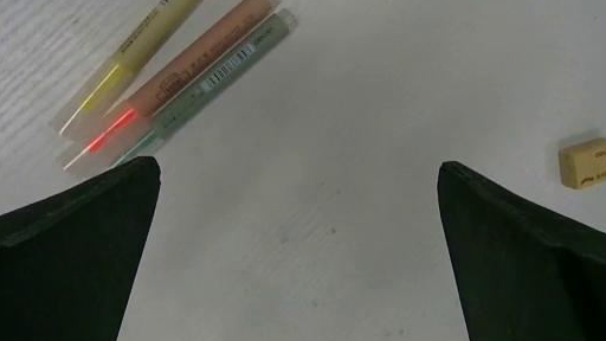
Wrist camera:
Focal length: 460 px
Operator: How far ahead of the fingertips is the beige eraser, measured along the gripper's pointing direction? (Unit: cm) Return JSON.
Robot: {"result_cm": 6.5}
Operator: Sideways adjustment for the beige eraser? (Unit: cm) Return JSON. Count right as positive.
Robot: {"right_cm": 16.4}
